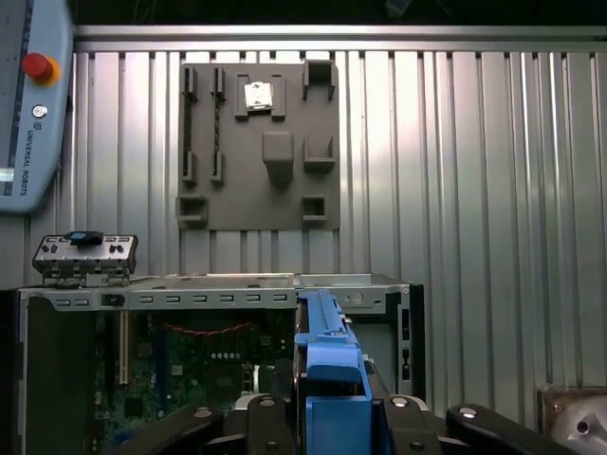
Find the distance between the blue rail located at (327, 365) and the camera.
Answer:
4.9 inches from the camera.
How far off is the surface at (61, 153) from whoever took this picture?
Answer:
19.1 inches from the camera.
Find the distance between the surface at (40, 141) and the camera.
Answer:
Its depth is about 17.6 inches.
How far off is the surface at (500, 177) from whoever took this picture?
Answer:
About 19.8 inches.
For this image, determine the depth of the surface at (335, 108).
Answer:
Looks like 19.4 inches.
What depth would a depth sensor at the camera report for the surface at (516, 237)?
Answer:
Estimated at 19.6 inches.
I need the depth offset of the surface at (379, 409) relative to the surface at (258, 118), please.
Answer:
Close to -14.4 inches.
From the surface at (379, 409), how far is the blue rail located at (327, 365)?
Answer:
Looks like 0.8 inches.
